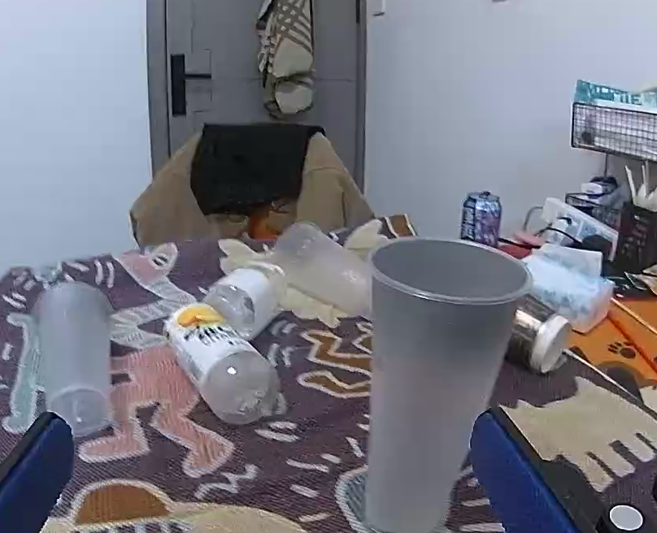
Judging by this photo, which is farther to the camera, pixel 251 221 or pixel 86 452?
pixel 251 221

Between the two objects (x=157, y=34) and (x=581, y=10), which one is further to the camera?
(x=157, y=34)

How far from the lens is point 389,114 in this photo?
191.2 centimetres

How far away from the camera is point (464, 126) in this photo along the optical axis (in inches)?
59.56

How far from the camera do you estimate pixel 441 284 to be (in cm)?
28.4

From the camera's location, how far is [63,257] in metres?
1.756

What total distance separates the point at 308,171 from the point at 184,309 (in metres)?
0.750

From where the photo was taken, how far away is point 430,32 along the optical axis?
5.163 feet

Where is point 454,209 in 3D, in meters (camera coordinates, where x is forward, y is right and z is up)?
(1.628, 0.420, 0.190)

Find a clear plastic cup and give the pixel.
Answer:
[76,357]

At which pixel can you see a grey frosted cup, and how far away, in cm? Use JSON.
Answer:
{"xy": [437, 381], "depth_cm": 24.1}

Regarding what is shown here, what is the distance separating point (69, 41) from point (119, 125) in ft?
1.258

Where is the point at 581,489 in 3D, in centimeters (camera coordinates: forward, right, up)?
(8.0, 5.0, -4.2)

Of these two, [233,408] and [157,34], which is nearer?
[233,408]

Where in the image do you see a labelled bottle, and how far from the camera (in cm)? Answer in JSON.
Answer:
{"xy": [222, 361], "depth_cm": 39.7}

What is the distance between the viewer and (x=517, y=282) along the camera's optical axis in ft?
0.822

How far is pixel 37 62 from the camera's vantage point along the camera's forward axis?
1.478 metres

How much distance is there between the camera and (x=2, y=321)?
1.662ft

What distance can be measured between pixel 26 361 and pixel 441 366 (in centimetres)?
43.6

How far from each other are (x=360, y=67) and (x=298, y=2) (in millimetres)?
432
